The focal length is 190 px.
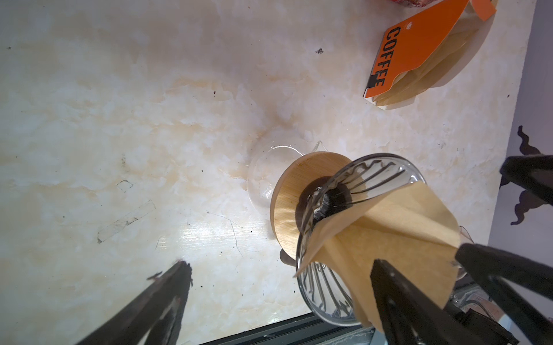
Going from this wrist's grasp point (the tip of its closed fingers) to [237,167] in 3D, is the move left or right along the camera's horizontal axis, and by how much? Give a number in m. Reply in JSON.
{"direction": "left", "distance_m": 0.057}

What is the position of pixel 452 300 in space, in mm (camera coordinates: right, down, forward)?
(433, 321, 483)

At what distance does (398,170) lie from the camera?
5.14 inches

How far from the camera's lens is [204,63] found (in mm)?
236

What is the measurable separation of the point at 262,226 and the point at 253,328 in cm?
16.2

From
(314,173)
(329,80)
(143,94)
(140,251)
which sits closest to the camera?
(314,173)

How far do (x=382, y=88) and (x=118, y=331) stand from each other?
0.351 metres

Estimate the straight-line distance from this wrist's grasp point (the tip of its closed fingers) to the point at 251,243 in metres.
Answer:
0.208

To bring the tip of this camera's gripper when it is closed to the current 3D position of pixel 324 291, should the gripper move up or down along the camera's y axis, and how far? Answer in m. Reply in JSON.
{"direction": "down", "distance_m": 0.031}

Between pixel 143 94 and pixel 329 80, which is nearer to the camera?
pixel 143 94

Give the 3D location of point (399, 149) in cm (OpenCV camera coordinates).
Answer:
(22.6, -2.7, 36.6)

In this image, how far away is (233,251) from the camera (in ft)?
0.922

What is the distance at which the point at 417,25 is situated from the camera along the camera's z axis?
26.7 centimetres

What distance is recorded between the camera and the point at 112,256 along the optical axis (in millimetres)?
230

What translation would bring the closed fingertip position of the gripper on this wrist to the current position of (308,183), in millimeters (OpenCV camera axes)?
(26, -35, 74)

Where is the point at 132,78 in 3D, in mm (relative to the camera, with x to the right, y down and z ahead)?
(-163, -88, 213)

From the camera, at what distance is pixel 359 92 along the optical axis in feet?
1.043

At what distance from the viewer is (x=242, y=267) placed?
0.289m

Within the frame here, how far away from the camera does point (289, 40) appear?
267 mm

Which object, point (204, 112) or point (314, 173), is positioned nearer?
point (314, 173)

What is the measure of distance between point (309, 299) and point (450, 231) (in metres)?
0.099

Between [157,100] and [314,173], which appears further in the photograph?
[157,100]

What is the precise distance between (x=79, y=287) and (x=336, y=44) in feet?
1.463

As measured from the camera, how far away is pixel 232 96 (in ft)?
0.826

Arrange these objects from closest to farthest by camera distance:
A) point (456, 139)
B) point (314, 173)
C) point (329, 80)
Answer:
point (314, 173) < point (329, 80) < point (456, 139)

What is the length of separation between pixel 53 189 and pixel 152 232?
0.343ft

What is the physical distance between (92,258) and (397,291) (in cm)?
30.8
